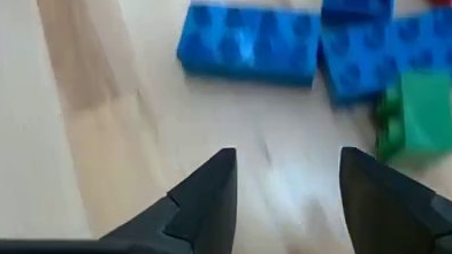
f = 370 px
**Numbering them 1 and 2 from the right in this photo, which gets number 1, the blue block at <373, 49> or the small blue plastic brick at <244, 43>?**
the blue block

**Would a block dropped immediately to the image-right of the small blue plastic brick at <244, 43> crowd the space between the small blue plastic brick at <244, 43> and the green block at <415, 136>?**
yes

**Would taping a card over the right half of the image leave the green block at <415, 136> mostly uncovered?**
no

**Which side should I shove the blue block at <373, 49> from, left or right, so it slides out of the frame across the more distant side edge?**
right

